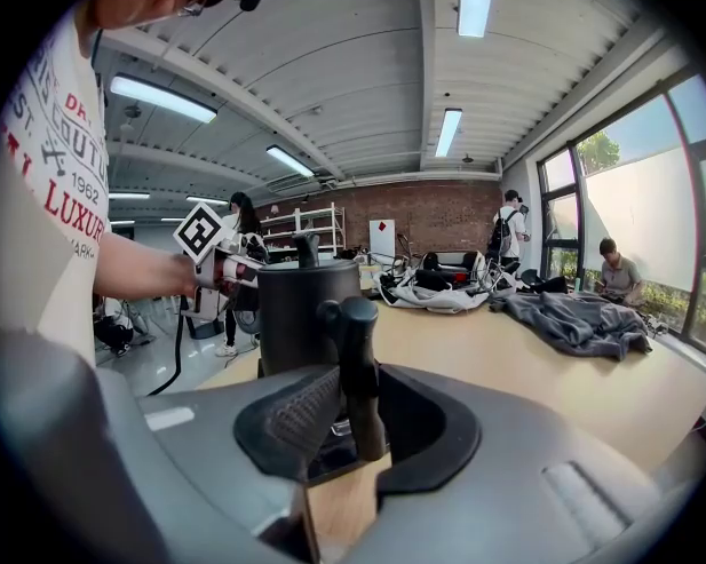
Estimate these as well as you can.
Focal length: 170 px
Question: So how far away from us is the spot at pixel (383, 189) in this picture?
1. 2.33 meters
2. 5.76 meters
3. 3.66 meters
Answer: 3

Question: Which is closer to the camera if you compare the spot at pixel (302, 184) and the spot at pixel (201, 336)?
1. the spot at pixel (302, 184)
2. the spot at pixel (201, 336)
Answer: 2

Question: Need to know the nearer one: the spot at pixel (299, 188) or the spot at pixel (341, 137).
1. the spot at pixel (341, 137)
2. the spot at pixel (299, 188)
Answer: 1

Question: how far away is the spot at pixel (341, 137) from the spot at pixel (293, 190)
1. 0.66 meters
2. 2.09 meters
3. 1.18 meters
4. 0.37 meters
Answer: 2

Question: Which is the more faraway one, the spot at pixel (390, 177) or the spot at pixel (293, 190)?
1. the spot at pixel (293, 190)
2. the spot at pixel (390, 177)
Answer: 1

